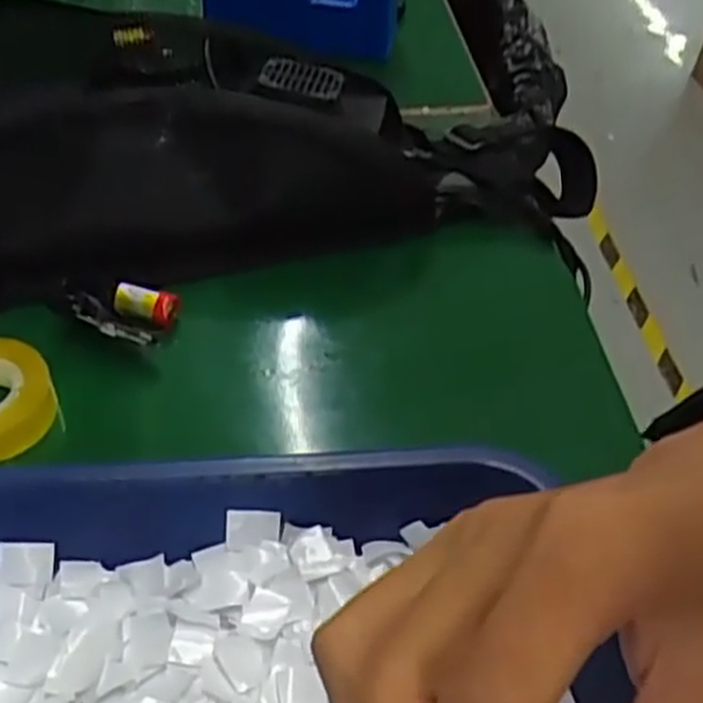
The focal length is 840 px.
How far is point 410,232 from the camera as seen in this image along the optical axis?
0.470 metres

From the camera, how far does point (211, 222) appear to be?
420 mm

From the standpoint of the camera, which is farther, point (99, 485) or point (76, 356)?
point (76, 356)

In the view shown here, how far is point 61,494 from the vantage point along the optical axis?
30.4 cm

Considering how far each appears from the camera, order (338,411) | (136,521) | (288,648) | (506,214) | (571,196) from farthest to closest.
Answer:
(571,196)
(506,214)
(338,411)
(136,521)
(288,648)

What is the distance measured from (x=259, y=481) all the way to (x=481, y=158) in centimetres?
27.4

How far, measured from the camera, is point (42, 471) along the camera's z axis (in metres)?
0.303

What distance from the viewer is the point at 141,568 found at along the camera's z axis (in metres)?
0.310

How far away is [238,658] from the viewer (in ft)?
0.895

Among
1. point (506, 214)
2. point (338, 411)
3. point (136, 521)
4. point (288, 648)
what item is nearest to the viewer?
point (288, 648)

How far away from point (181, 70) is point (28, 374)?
0.266 metres

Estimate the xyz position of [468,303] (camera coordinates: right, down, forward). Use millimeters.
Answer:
(62, -25, 463)

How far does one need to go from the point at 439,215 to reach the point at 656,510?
318 millimetres

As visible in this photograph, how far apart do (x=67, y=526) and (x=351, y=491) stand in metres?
0.108

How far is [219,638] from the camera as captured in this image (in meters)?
0.278

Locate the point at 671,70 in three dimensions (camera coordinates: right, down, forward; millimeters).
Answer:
(934, -816, 2668)

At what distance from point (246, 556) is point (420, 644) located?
0.149 metres

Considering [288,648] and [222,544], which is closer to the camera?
[288,648]

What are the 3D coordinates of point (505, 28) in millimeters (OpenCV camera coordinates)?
(192, -408, 1142)

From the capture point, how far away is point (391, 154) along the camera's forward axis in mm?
460

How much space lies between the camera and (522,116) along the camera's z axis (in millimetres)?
979

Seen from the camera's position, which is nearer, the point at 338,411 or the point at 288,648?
the point at 288,648

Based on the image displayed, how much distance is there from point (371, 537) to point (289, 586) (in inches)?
1.61
